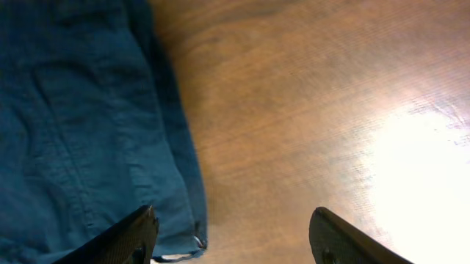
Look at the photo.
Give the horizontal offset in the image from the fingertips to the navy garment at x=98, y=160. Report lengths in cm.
12.4 centimeters left, approximately.
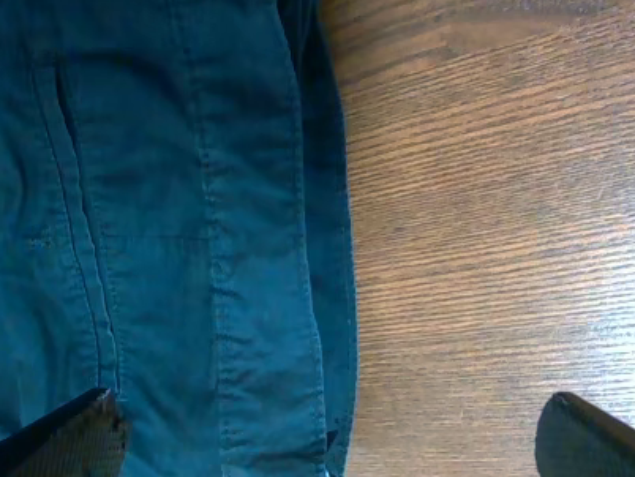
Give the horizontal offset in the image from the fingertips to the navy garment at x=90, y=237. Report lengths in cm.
10.3 centimeters left, approximately.
